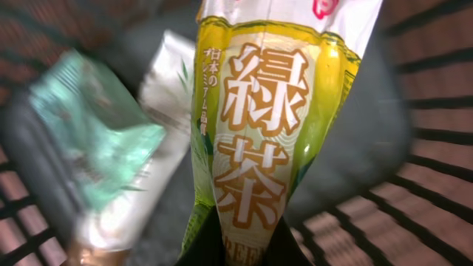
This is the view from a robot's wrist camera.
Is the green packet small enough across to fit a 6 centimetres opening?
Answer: no
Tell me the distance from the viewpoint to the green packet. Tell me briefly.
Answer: I'd say 20.3 centimetres.
